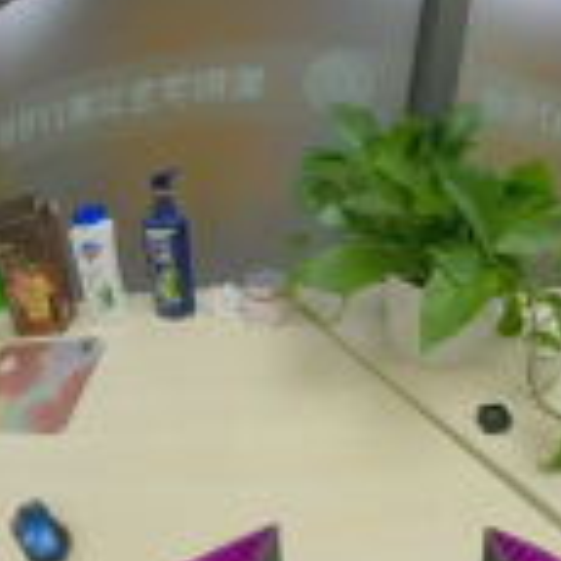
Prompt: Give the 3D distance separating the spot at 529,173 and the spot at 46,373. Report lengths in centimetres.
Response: The straight-line distance between the spot at 529,173 and the spot at 46,373 is 72.4 centimetres.

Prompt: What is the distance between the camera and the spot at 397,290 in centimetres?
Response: From where the picture was taken, the spot at 397,290 is about 55.0 centimetres away.

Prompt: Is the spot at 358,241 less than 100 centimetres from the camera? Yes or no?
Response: yes

